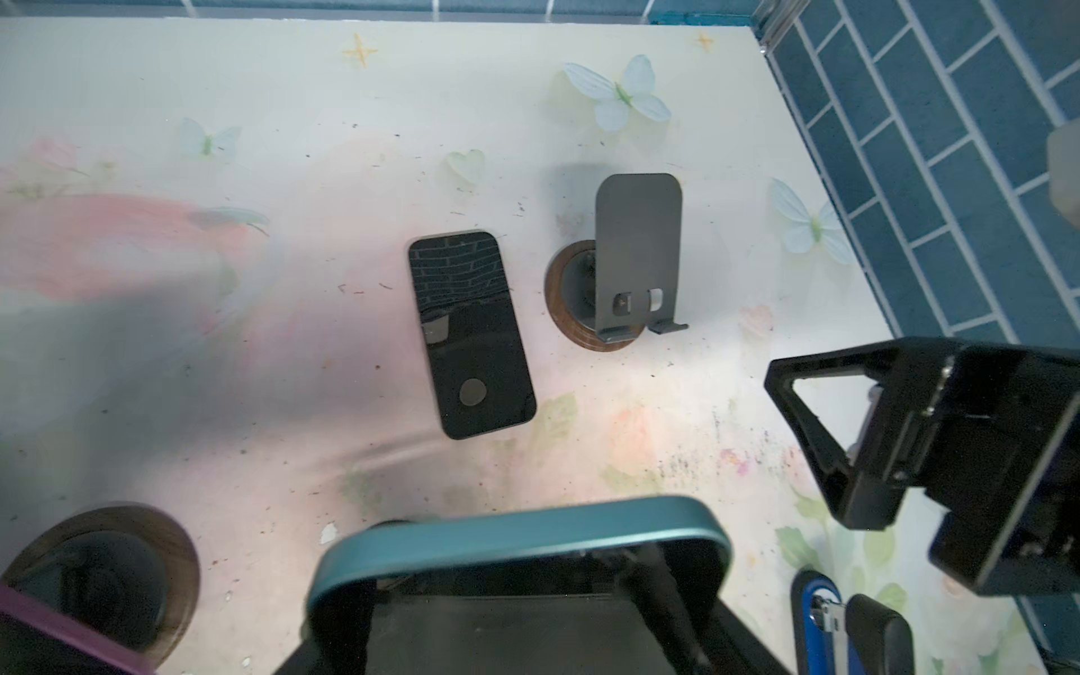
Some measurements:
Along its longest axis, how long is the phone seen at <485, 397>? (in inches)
5.8 inches
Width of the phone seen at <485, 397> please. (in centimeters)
7.1 centimeters
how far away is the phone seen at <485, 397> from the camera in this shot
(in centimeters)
28.0 centimeters
